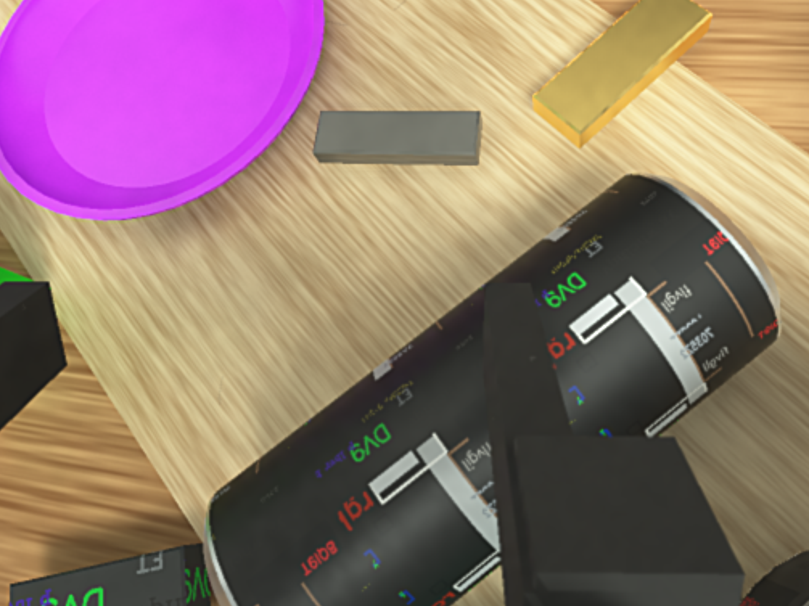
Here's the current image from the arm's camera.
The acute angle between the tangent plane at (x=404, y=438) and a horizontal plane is 8 deg.
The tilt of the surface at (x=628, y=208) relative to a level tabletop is 33 deg.
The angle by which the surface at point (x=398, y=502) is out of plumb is 78 deg.
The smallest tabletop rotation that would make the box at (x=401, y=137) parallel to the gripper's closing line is 6 deg.
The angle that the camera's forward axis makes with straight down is 20 deg.
